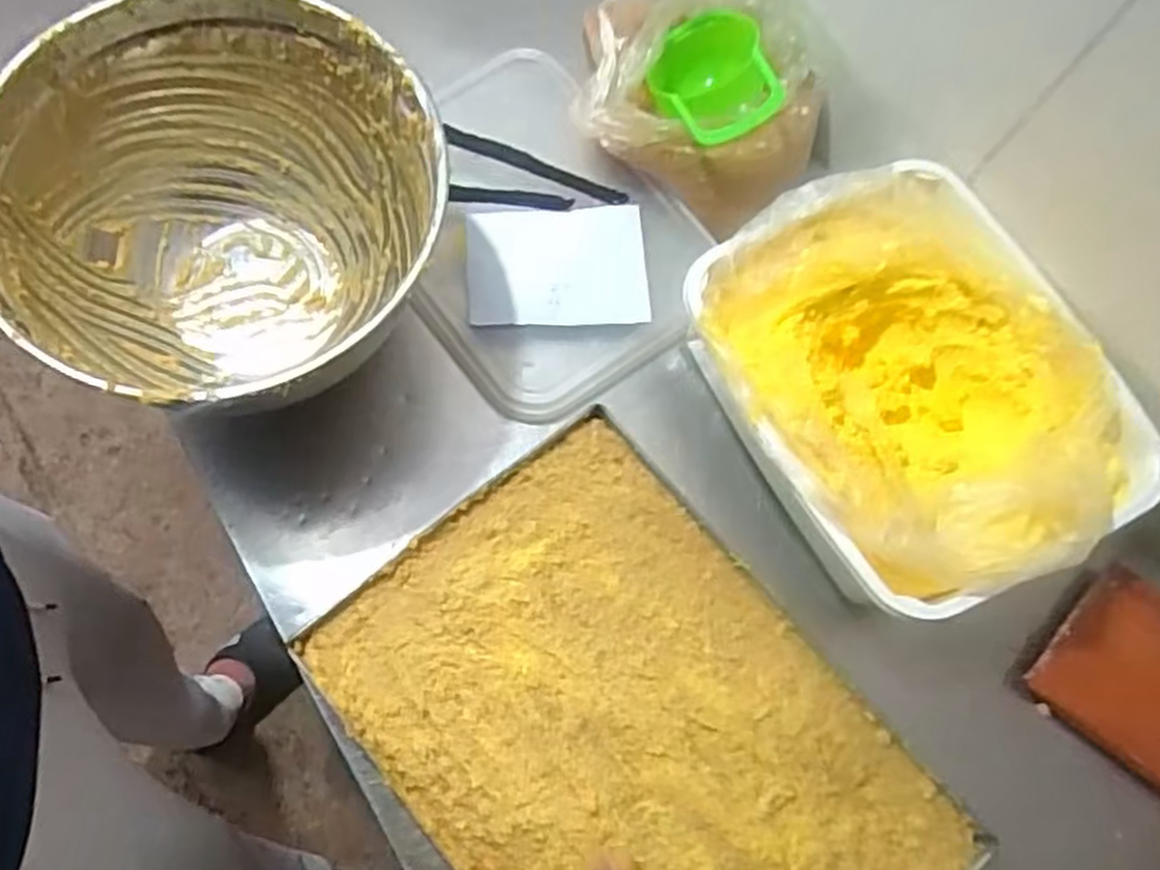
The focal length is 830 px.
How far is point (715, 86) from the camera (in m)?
0.649
